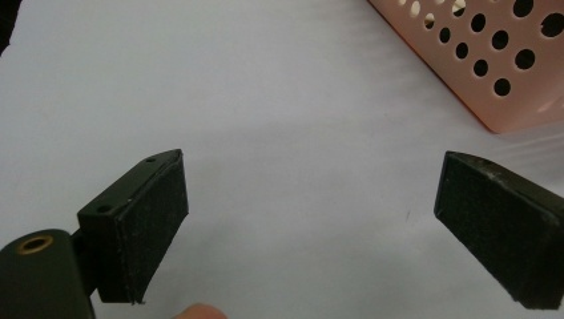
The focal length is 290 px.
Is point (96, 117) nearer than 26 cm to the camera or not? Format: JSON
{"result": true}

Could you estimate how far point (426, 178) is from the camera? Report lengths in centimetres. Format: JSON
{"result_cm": 14.5}

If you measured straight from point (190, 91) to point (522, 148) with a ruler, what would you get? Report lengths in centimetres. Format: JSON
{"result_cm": 19.1}

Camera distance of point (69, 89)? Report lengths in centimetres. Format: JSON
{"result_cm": 16.8}

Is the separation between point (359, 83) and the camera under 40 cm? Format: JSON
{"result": true}

